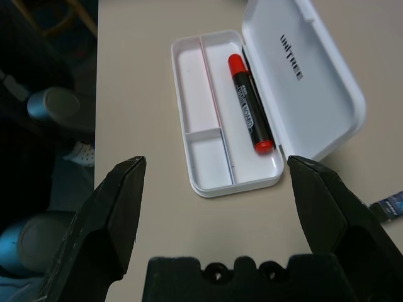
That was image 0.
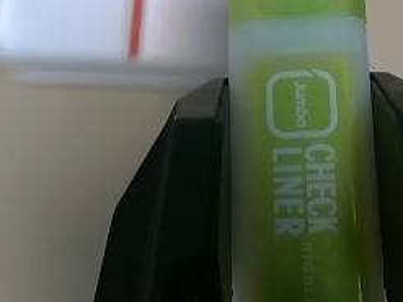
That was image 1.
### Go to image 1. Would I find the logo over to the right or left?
right

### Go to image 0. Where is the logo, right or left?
right

